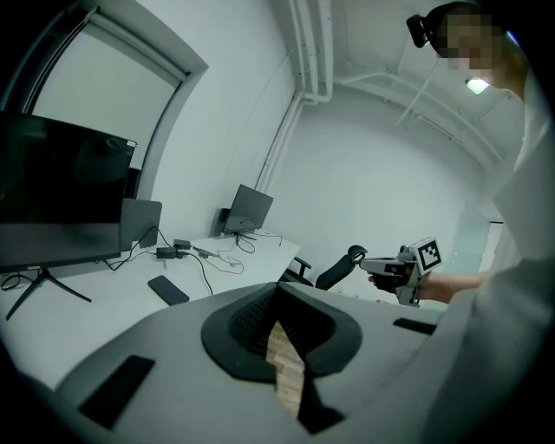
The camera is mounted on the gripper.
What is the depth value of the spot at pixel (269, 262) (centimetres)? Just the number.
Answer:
96.9
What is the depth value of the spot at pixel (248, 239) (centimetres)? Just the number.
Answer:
124.1
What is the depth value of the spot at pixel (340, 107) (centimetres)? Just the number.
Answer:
149.4
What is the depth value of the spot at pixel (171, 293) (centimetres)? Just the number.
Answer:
36.2
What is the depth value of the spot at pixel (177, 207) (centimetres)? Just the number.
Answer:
69.5
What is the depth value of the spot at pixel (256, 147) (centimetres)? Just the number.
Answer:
120.3
